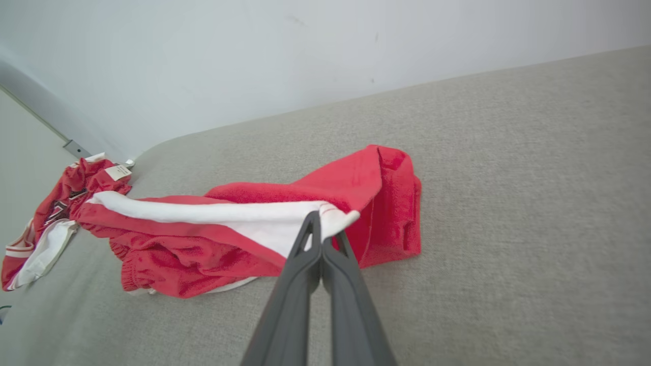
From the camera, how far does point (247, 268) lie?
195mm

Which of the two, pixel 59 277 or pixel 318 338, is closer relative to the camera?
pixel 318 338

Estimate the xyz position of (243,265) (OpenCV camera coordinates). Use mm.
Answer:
(-62, 65, 195)

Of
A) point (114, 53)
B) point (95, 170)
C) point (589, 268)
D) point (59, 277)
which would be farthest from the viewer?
point (114, 53)

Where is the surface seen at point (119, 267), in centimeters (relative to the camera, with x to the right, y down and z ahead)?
(-24.0, 10.0, 28.7)

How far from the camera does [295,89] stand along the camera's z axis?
668mm

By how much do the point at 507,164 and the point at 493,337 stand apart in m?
0.13

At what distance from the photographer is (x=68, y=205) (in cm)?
42.8

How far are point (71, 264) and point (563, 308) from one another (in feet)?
1.77

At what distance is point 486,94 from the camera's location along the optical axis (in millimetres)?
268

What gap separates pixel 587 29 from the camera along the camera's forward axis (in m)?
0.42

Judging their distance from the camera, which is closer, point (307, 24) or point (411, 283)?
point (411, 283)

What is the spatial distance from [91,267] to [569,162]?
1.711ft

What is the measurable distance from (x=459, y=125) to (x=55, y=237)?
2.062ft

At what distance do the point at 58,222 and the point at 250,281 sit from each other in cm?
45.8

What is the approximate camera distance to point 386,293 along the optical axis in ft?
0.54

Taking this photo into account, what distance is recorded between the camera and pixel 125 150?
3.538 ft

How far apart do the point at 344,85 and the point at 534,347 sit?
60.8 centimetres

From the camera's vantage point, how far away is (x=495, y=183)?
18.8cm

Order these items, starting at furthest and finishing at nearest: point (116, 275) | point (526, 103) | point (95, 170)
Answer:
point (95, 170)
point (116, 275)
point (526, 103)

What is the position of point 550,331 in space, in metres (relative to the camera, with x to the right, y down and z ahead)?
(0.119, 0.078, 0.124)

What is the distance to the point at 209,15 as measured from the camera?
565mm

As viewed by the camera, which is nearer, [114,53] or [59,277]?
[59,277]
